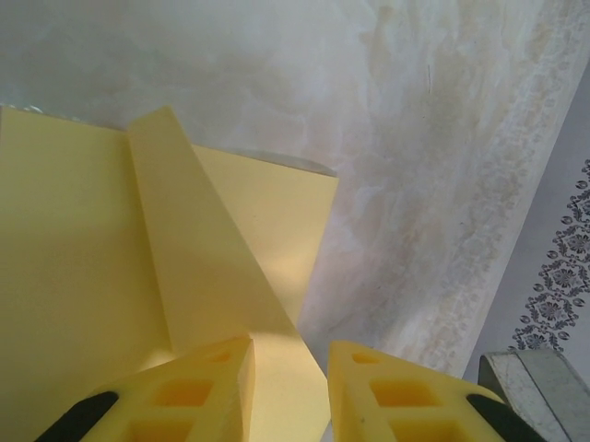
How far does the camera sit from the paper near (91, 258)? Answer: 0.073 m
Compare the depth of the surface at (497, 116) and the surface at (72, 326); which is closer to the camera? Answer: The surface at (72, 326)
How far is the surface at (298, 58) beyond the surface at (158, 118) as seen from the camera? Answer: 0.025 m
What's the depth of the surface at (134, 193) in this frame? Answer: 0.075 m
